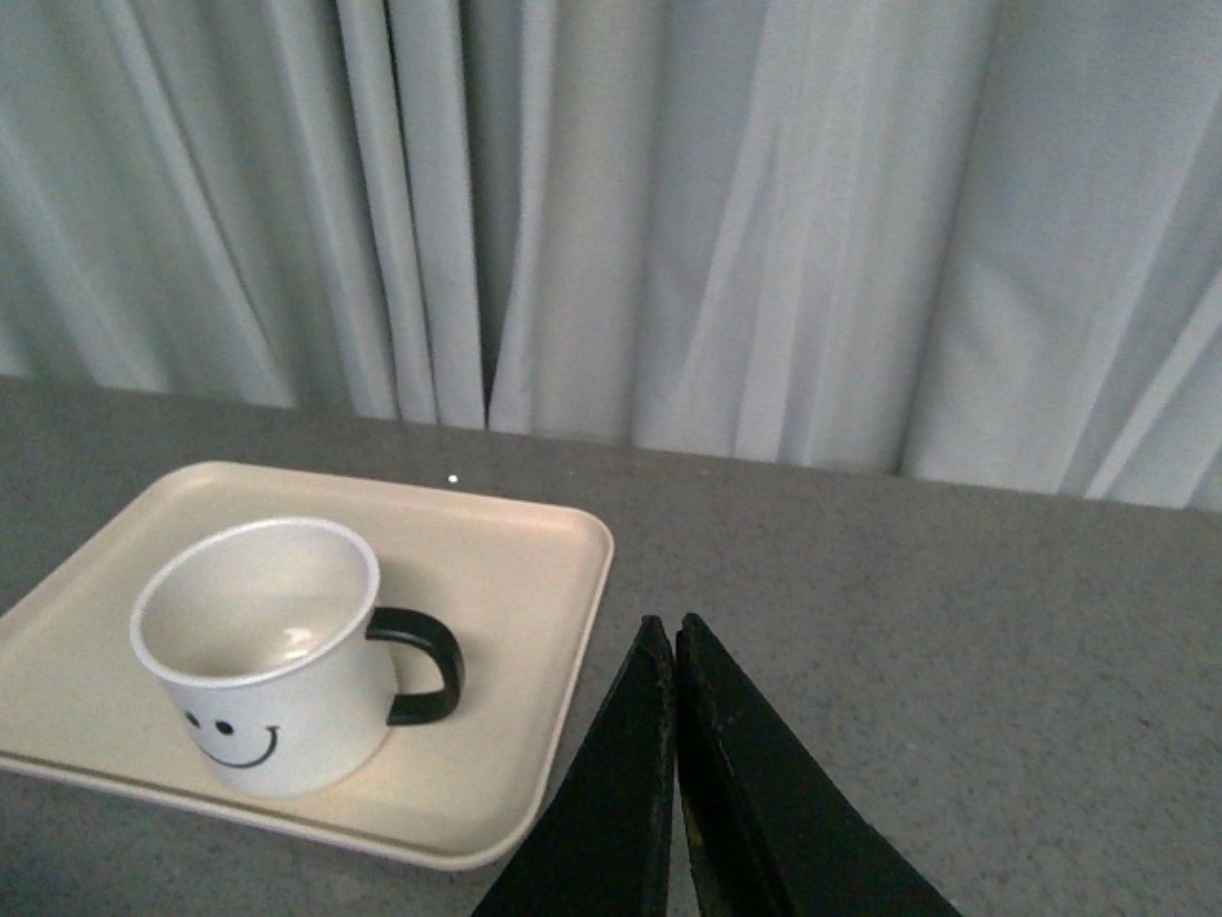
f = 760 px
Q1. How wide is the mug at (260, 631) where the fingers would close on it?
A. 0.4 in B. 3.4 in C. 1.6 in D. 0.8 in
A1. B. 3.4 in

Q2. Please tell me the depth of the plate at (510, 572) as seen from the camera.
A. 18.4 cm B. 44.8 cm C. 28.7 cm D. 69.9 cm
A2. B. 44.8 cm

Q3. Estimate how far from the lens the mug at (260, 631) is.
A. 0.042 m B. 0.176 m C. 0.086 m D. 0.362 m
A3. D. 0.362 m

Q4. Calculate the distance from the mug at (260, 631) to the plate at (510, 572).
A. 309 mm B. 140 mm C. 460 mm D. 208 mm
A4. B. 140 mm

